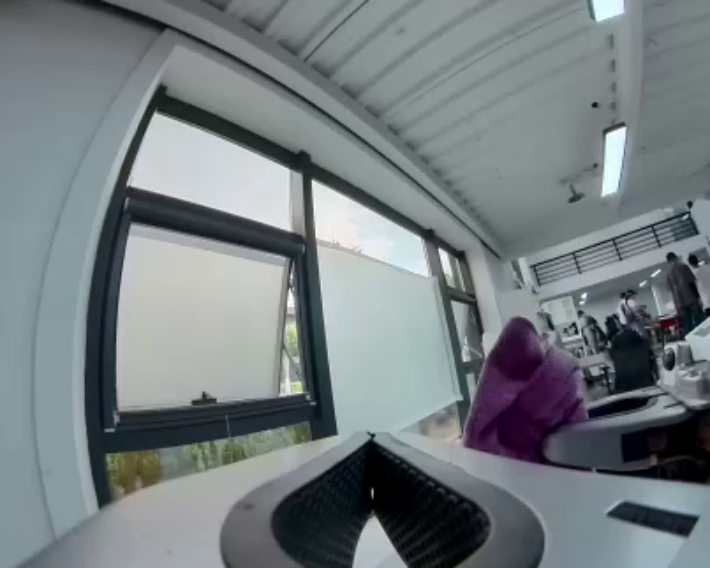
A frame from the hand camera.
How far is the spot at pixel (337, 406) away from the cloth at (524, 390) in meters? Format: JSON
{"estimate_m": 1.34}
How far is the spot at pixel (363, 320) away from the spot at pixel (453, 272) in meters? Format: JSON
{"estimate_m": 2.08}
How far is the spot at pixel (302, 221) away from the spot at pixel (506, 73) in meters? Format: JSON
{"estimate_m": 1.72}
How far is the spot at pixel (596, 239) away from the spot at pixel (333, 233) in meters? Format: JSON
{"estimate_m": 4.49}
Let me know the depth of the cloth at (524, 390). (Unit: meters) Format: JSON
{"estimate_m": 0.15}
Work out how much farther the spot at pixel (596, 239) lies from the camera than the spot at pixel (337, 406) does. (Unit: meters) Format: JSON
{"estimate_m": 2.14}
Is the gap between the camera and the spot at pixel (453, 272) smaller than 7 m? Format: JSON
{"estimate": true}
